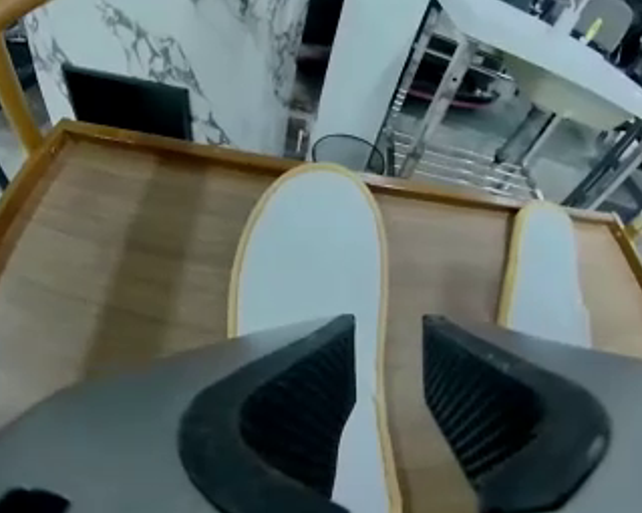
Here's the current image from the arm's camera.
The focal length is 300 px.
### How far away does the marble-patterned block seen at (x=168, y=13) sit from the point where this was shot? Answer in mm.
317 mm or so.

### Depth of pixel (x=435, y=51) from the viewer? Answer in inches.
I'd say 31 in.

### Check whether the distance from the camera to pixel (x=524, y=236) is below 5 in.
no

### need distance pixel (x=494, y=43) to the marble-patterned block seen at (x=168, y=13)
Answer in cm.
That's roughly 55 cm.

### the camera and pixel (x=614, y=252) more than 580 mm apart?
no

